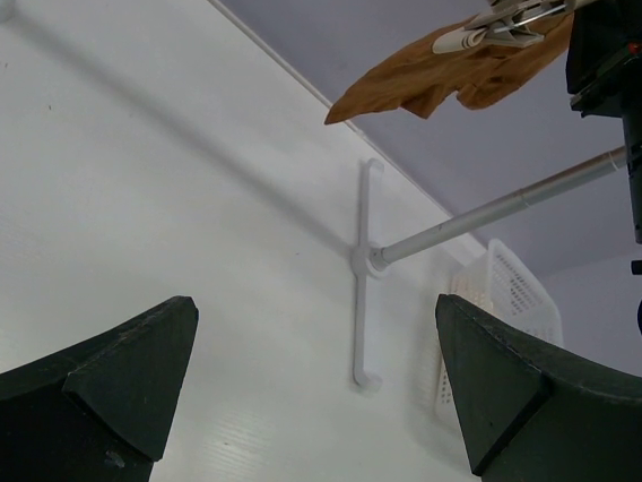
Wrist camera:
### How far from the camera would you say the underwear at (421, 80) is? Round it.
The underwear at (421, 80) sits about 15in away.

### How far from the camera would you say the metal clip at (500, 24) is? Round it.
The metal clip at (500, 24) sits about 12in away.

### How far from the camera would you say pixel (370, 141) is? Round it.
Pixel (370, 141) sits about 31in away.

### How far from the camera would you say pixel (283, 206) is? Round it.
Pixel (283, 206) sits about 23in away.

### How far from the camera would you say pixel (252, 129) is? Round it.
Pixel (252, 129) sits about 24in away.

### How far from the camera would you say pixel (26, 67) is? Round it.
Pixel (26, 67) sits about 17in away.

